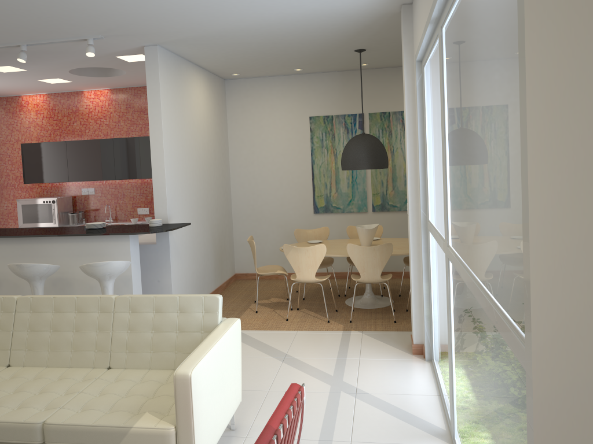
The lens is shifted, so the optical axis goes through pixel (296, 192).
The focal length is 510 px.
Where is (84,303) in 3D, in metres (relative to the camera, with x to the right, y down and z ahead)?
(-1.53, 0.81, 3.70)

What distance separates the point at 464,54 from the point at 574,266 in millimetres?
1648

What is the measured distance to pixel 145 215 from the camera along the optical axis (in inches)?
332

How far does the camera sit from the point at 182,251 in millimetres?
6098

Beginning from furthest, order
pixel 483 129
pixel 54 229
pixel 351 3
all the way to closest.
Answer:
pixel 54 229 > pixel 351 3 > pixel 483 129

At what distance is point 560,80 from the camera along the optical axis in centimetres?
94

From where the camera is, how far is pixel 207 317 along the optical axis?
3530mm

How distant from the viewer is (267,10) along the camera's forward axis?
15.0 feet

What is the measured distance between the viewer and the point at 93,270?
4.63 m

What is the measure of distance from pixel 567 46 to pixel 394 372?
3.92m

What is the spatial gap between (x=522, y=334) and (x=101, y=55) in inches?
228

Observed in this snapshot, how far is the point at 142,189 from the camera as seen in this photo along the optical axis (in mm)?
8416

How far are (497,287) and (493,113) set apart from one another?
0.62 meters

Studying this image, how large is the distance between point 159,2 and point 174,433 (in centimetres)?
325

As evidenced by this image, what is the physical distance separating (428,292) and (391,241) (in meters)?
2.30

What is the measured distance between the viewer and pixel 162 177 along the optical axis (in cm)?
572

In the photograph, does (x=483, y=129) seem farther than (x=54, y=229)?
No

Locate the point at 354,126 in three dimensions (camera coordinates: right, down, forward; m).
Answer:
(0.88, -0.99, 7.78)

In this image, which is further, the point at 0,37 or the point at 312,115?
the point at 312,115

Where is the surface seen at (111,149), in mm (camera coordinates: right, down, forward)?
(-2916, -668, 8081)

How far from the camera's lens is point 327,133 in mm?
7850

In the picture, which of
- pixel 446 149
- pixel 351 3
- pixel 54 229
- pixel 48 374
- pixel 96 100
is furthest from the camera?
pixel 96 100

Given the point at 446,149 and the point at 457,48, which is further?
the point at 446,149
